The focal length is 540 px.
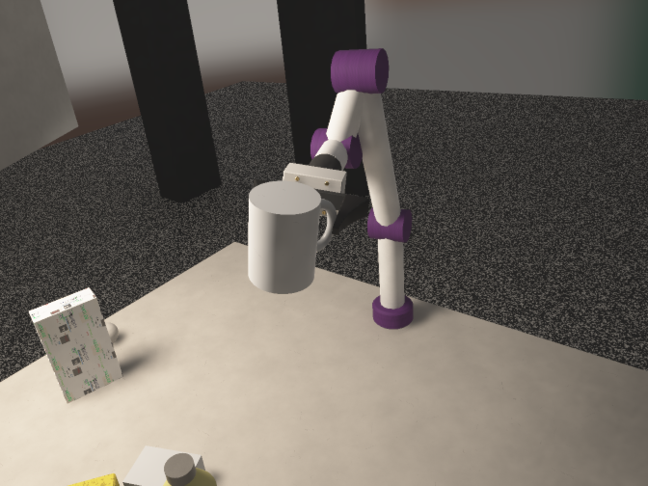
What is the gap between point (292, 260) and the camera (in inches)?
19.99

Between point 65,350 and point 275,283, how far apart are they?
0.449 m

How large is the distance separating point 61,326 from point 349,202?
0.485 metres

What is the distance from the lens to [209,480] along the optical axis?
548mm

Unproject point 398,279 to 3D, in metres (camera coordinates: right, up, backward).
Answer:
(0.121, -0.059, -0.886)

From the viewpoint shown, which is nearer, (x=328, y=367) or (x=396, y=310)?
(x=328, y=367)

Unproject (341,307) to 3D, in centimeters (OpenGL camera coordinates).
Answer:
(3.2, -11.7, -98.8)

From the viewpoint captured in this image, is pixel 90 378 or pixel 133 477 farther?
pixel 90 378

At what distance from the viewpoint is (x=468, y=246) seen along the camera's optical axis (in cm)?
254.3

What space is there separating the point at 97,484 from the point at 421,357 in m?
0.493

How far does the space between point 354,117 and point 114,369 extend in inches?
21.61

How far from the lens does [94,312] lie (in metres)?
0.793

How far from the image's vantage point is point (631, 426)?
70.9 cm

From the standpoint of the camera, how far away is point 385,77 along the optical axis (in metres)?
0.668

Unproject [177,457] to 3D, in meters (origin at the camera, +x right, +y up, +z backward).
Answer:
(-0.148, -0.218, -0.534)

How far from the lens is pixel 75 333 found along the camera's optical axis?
78.4 cm

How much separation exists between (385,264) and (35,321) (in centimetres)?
53.5

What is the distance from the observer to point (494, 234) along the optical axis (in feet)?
8.595

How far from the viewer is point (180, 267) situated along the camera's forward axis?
259.6 centimetres

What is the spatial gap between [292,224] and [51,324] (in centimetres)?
47.8
